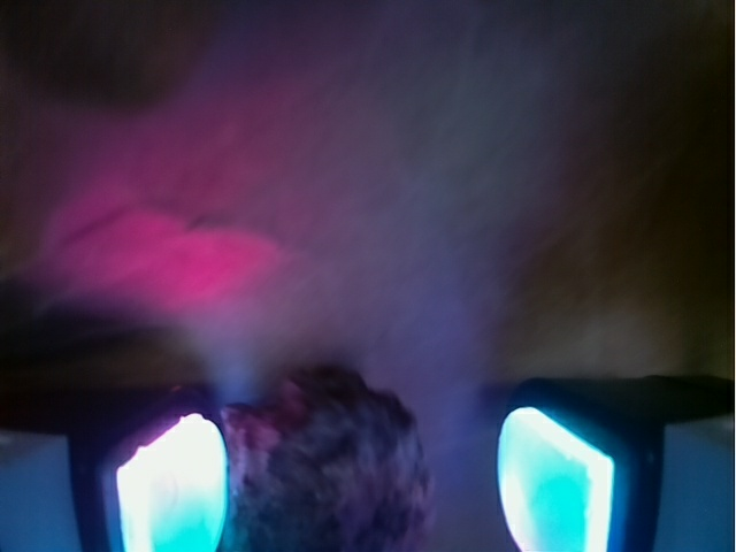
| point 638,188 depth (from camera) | 8.4 cm |
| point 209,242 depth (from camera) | 8.7 cm |
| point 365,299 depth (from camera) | 8.6 cm |
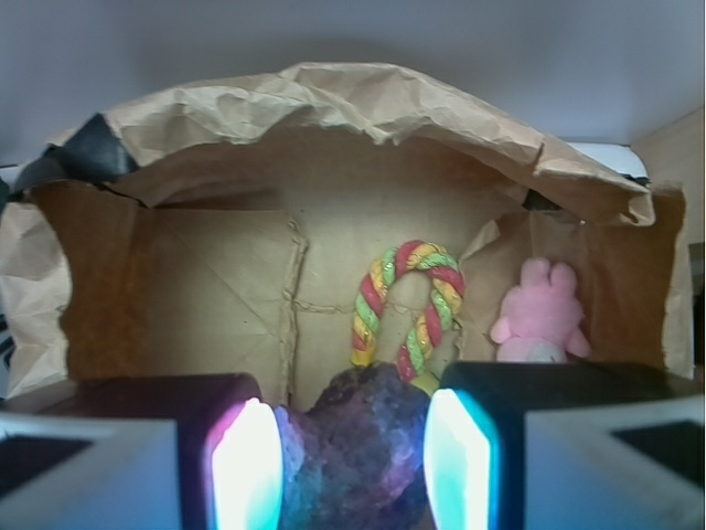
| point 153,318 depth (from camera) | 22.2 cm |
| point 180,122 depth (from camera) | 11.9 cm |
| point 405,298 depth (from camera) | 22.5 cm |
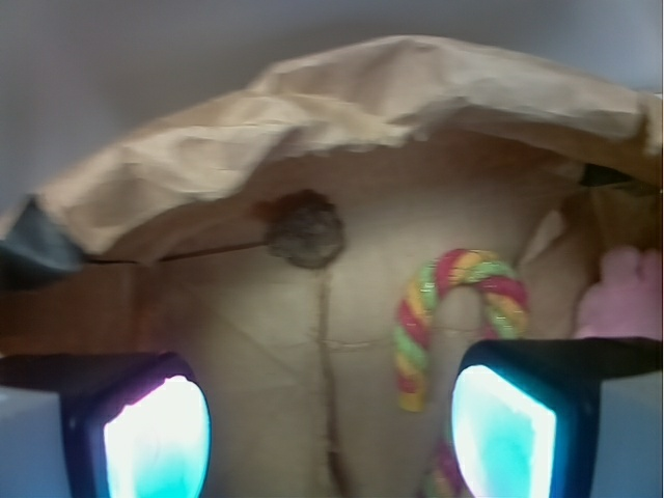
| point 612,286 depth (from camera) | 14.2 cm |
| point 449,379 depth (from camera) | 16.9 cm |
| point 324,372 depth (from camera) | 18.0 cm |
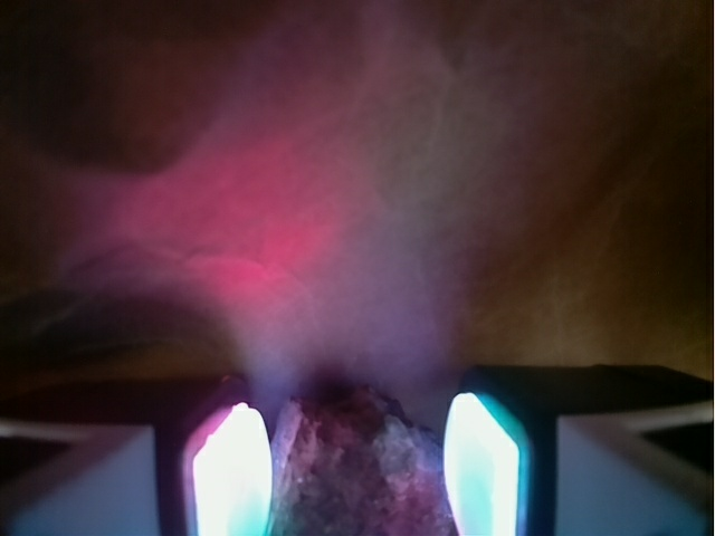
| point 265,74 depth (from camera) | 7.9 cm |
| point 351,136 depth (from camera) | 8.3 cm |
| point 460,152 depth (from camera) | 8.4 cm |
